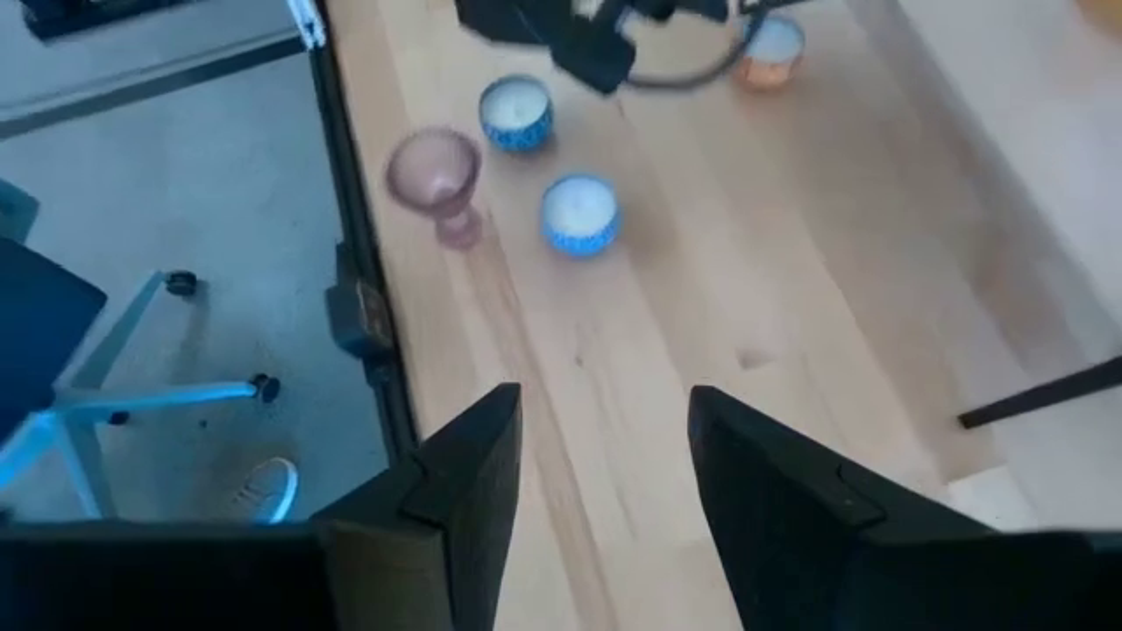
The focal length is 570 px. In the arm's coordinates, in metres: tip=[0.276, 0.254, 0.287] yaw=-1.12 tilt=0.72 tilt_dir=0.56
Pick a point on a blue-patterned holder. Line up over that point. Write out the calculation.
Blue-patterned holder: pixel (523, 139)
Where the gripper would land: (617, 495)
Offset right in the picture ≈ -0.069 m
Offset up in the picture ≈ 0.281 m
Picture right, in the arm's axes = (cos(yaw), sin(yaw)) = (cos(-1.12), sin(-1.12)) = (0.436, -0.900)
Picture up, in the arm's axes = (-sin(yaw), cos(yaw)) = (0.900, 0.436)
Move = offset right * picture right + offset up * picture up = -0.069 * (0.436, -0.900) + 0.281 * (0.900, 0.436) = (0.223, 0.185) m
Target = tip + move = (0.276, 0.254) + (0.223, 0.185) = (0.499, 0.439) m
Length of the move = sqrt(0.223^2 + 0.185^2) = 0.290 m
Already lined up (within 0.02 m)? 0.290 >= 0.02, so no
